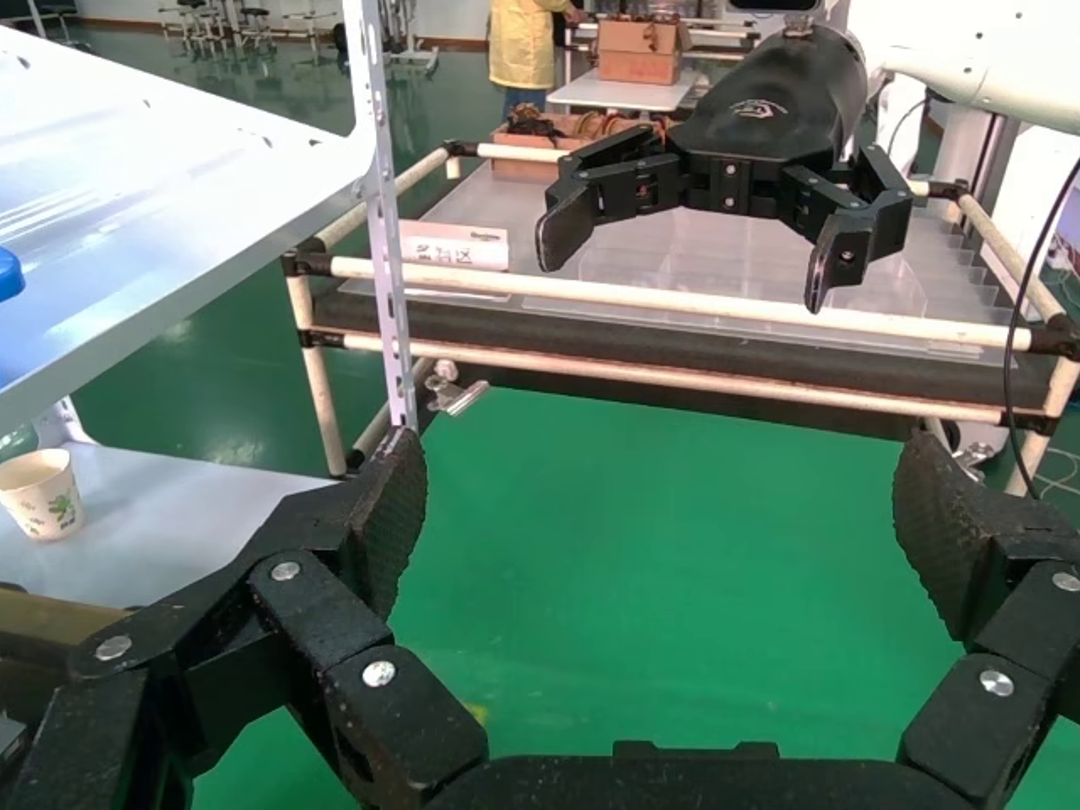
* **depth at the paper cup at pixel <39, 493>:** 764 millimetres
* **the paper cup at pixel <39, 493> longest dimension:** 98 millimetres
